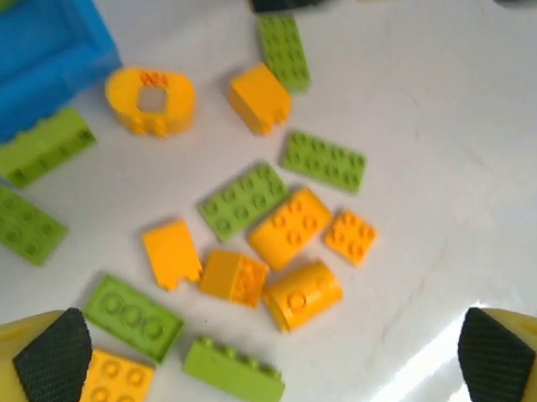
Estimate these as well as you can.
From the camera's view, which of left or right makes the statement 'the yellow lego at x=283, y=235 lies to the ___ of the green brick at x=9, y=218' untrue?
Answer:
Left.
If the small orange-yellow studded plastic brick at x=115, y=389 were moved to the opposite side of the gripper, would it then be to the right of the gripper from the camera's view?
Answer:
Yes.
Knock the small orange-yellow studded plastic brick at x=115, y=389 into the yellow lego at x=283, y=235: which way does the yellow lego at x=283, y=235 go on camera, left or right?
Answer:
Right.
